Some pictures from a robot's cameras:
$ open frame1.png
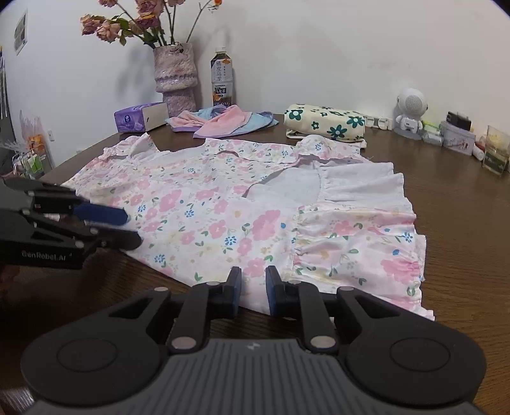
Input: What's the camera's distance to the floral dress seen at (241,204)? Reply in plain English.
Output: The estimated depth of the floral dress seen at (241,204) from the camera is 23.7 centimetres.
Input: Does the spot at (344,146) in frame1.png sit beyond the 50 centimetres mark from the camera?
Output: No.
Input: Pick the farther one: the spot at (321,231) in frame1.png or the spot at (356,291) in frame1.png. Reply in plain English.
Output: Between the spot at (321,231) in frame1.png and the spot at (356,291) in frame1.png, the one lying at greater depth is the spot at (321,231) in frame1.png.
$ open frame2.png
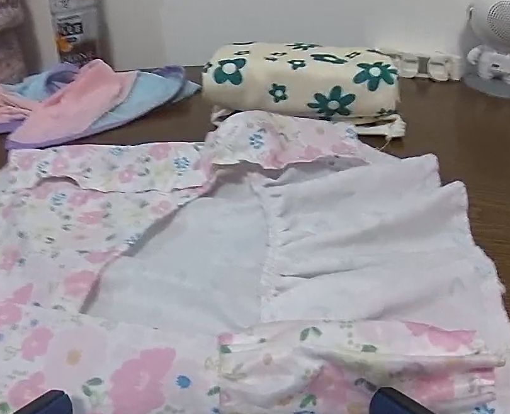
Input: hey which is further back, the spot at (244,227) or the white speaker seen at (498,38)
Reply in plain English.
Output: In this photo, of the spot at (244,227) and the white speaker seen at (498,38), the more distant one is the white speaker seen at (498,38).
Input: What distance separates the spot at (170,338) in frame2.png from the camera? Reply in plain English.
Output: Seen from the camera, the spot at (170,338) in frame2.png lies at a depth of 16.5 centimetres.
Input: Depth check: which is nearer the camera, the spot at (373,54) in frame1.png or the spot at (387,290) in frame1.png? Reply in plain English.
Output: Of the spot at (387,290) in frame1.png and the spot at (373,54) in frame1.png, the one nearer the lens is the spot at (387,290) in frame1.png.
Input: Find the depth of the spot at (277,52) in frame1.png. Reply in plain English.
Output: The estimated depth of the spot at (277,52) in frame1.png from the camera is 55.7 centimetres.
